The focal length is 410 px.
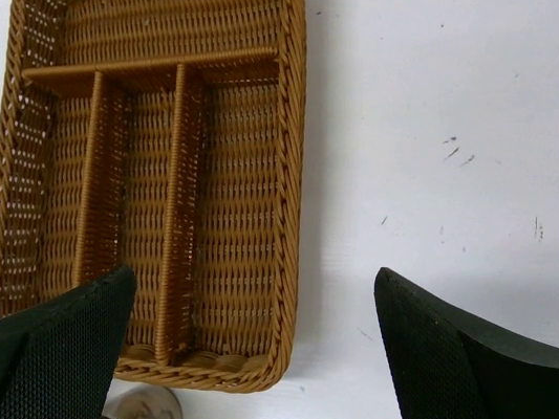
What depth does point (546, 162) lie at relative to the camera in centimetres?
33.0

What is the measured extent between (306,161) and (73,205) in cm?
24.4

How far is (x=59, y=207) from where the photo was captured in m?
0.42

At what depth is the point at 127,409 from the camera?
0.32 metres

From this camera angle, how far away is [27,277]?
402 millimetres

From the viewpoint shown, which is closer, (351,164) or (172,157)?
(172,157)

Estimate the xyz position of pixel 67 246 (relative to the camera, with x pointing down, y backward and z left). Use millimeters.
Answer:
(38, -413, 217)

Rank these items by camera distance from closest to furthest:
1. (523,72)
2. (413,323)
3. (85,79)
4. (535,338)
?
(413,323) → (535,338) → (523,72) → (85,79)

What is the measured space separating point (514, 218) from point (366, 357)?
164 millimetres

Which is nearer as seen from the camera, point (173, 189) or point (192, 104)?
point (173, 189)

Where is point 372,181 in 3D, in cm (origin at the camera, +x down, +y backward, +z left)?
(-2.4, -35.9, -8.0)

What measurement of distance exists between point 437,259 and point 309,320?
118mm

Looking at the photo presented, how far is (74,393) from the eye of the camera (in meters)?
0.10

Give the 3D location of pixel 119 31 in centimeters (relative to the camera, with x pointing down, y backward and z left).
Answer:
(-18.8, -43.3, 17.0)

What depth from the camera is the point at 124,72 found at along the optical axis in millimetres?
373

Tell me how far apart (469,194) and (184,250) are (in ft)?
0.80

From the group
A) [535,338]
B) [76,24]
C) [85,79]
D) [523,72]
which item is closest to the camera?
[535,338]

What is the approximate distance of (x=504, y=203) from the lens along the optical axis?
1.092ft

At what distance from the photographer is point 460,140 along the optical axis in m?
0.35

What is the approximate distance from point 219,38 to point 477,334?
0.39m

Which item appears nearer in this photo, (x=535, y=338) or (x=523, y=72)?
(x=535, y=338)

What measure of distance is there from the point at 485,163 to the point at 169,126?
0.29 meters

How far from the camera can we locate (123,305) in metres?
0.14
